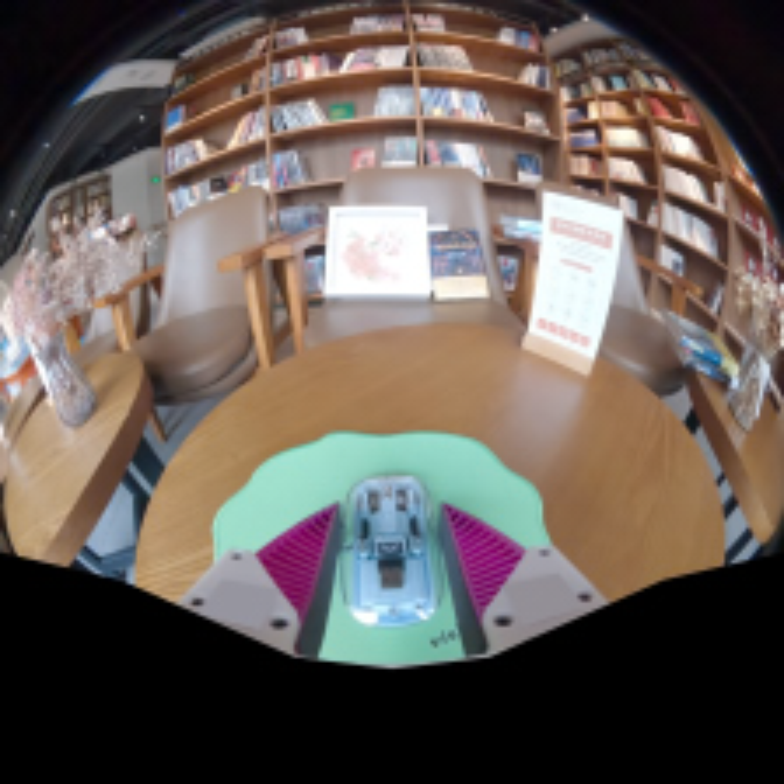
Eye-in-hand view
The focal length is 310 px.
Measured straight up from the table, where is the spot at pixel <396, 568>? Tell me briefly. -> Its height is 23 millimetres.
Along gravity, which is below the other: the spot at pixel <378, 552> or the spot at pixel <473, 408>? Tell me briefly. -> The spot at pixel <473, 408> is lower.
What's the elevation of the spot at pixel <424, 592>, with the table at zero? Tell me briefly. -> Its height is 20 millimetres.
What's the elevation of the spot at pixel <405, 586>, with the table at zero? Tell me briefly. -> Its height is 20 millimetres.
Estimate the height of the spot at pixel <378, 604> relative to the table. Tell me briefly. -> Its height is 19 millimetres.
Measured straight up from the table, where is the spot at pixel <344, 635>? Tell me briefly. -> It's 0 millimetres up.
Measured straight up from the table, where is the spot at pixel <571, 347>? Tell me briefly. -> It's 22 millimetres up.
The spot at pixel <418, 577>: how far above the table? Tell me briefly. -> Its height is 20 millimetres.
